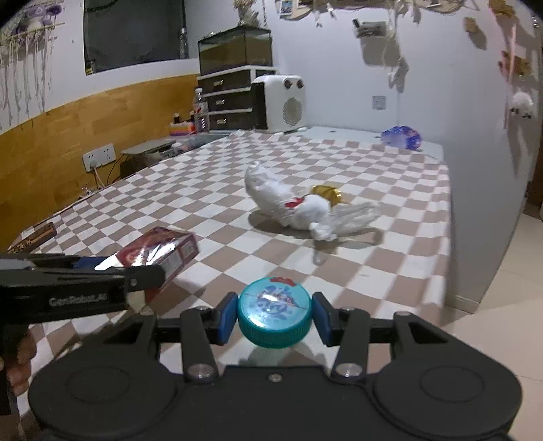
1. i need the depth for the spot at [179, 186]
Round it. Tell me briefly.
Close to 50 cm.
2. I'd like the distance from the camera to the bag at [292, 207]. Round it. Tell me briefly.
Around 30 cm.
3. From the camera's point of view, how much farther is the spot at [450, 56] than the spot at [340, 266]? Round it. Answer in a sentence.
The spot at [450, 56] is farther by 30 cm.
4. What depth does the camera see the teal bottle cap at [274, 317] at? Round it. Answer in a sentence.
It's about 12 cm away.
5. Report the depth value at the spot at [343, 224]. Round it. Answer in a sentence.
The depth is 29 cm.
